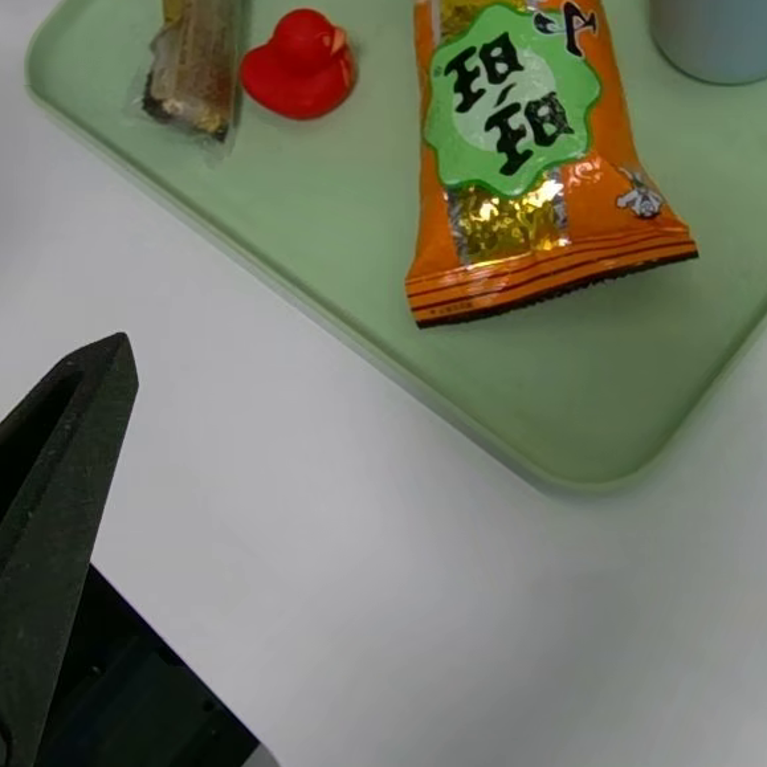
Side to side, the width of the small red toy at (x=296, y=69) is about 1.9in.
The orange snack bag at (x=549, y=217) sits 12.5in from the camera.
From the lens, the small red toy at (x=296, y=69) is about 14.7in away.
